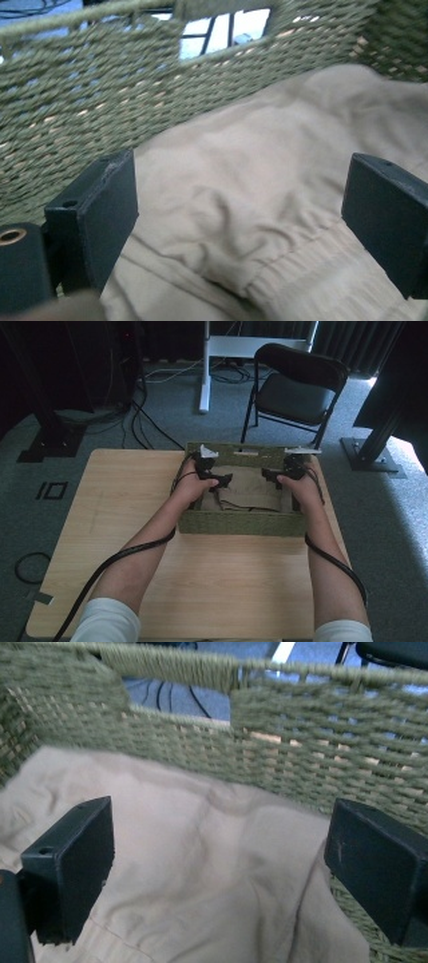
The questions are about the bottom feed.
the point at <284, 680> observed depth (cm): 15
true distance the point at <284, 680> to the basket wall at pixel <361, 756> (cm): 6
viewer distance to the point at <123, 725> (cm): 23
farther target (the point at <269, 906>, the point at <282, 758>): point at <282, 758>
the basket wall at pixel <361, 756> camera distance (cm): 17
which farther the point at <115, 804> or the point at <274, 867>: point at <115, 804>
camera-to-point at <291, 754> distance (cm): 19
